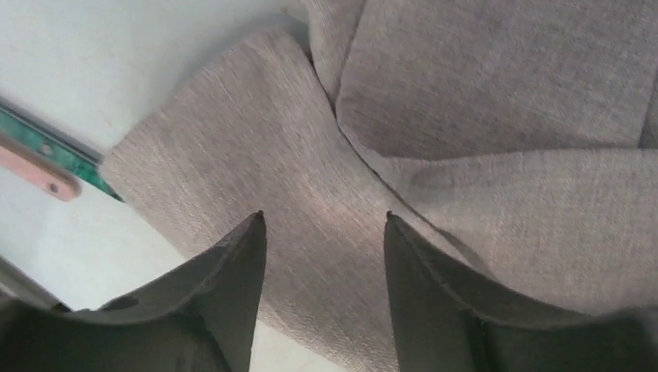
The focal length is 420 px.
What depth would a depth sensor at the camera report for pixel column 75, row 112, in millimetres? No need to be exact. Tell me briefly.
Looks like 227 millimetres.
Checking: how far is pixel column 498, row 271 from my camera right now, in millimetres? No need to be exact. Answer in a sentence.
I'd say 188 millimetres.
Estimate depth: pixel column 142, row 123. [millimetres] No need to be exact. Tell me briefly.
Roughly 179 millimetres.
